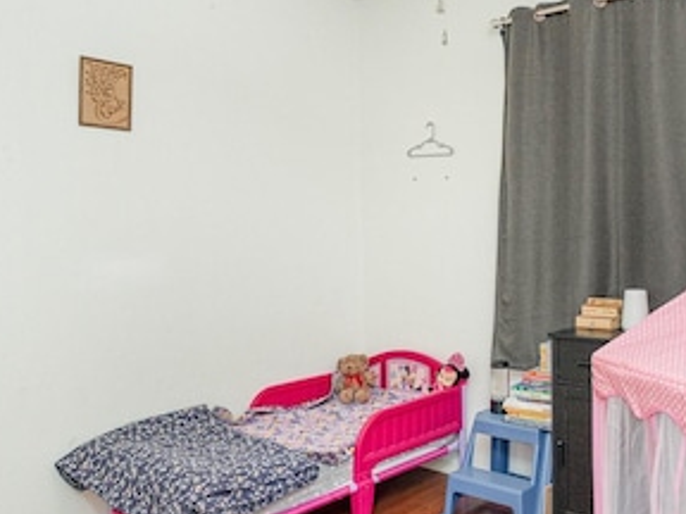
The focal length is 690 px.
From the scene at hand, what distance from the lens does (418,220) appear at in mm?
4209

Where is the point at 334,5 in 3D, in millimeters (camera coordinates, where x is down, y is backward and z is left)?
(-1580, -4352, 27)

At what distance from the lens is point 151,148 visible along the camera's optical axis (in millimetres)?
3599

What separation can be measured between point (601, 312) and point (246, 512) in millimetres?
1738

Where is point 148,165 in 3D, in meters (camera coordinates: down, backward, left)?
(-0.46, -3.59, 0.92)

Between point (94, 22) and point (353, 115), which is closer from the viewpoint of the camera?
point (94, 22)

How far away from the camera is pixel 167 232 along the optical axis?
3673 mm

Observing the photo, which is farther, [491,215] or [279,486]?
[491,215]

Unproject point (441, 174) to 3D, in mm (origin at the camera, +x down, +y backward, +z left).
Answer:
(-492, -4061, -606)

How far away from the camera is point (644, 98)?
2981mm

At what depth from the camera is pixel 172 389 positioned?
370 centimetres

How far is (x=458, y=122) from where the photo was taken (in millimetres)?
3944

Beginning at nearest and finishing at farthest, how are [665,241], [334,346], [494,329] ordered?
[665,241] < [494,329] < [334,346]

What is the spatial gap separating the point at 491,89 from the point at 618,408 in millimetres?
2245

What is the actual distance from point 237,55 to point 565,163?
1.88m

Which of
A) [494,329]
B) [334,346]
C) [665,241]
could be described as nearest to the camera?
[665,241]

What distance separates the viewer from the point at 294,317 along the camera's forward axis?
421 centimetres

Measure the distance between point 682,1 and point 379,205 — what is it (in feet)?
7.16

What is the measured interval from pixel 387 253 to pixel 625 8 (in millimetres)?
2051

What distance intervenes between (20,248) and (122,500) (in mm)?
1144

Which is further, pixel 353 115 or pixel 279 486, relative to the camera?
pixel 353 115

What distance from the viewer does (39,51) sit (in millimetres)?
3239

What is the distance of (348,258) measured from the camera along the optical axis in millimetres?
4513
